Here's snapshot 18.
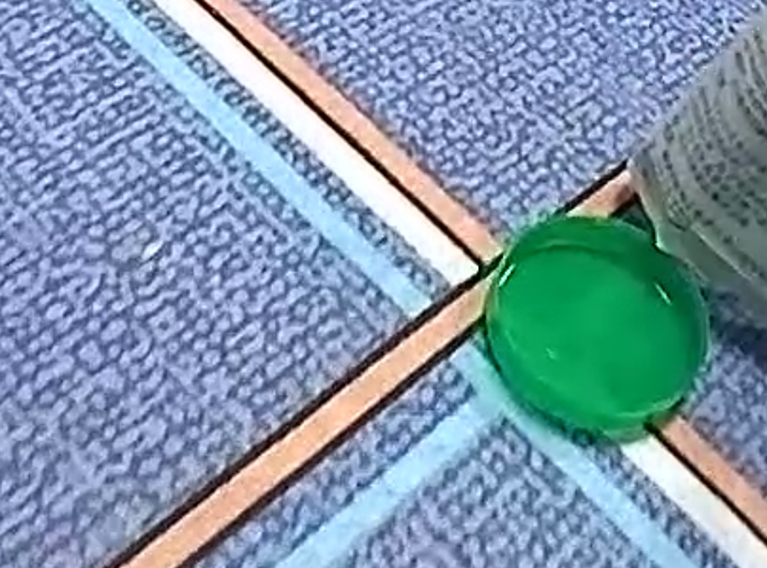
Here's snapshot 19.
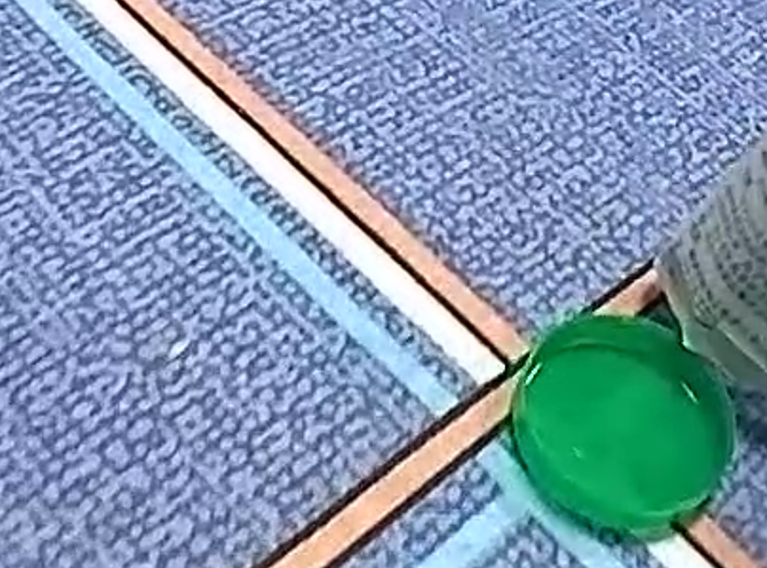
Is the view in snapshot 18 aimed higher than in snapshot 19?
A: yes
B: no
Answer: B: no
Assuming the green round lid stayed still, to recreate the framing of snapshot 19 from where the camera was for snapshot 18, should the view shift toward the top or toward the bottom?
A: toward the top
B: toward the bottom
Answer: A: toward the top
